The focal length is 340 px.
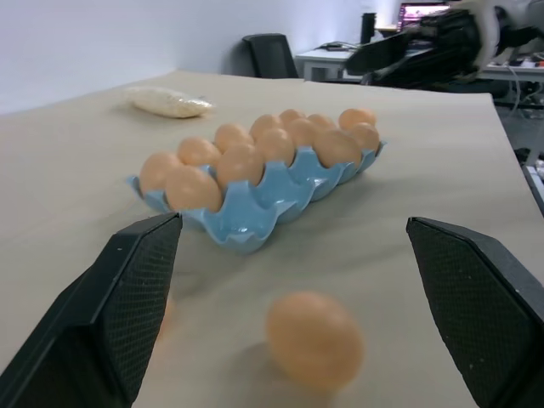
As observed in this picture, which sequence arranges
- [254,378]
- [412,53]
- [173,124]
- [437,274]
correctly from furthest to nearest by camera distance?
[173,124] > [412,53] > [254,378] > [437,274]

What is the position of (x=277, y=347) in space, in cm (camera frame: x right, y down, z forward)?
(0.3, 6.4, 14.9)

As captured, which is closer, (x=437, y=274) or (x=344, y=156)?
(x=437, y=274)

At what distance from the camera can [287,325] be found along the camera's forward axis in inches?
5.88

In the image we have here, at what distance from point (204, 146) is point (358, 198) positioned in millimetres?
152

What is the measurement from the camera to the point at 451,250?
0.08m

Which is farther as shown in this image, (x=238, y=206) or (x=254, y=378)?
(x=238, y=206)

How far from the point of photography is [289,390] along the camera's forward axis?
0.504ft

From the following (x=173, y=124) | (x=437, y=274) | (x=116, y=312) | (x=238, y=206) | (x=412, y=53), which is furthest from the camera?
(x=173, y=124)

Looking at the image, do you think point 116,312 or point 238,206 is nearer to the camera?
point 116,312

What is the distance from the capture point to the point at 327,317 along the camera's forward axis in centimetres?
14.8

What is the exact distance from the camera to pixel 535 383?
57mm

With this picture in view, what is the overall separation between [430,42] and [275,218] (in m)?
0.22

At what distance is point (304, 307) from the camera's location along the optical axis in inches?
6.01

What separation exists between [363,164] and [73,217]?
275mm

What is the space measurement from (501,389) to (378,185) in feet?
0.96

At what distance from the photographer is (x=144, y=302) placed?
74 mm

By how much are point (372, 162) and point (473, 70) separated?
120mm

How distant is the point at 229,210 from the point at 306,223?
0.224 ft

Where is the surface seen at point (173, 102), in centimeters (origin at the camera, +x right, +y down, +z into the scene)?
(-16.0, -16.9, 54.9)

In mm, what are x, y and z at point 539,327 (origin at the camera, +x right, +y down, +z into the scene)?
(45, 21, 55)

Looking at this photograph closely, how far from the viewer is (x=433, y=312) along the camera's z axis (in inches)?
3.46

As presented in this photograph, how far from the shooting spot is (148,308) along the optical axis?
76mm
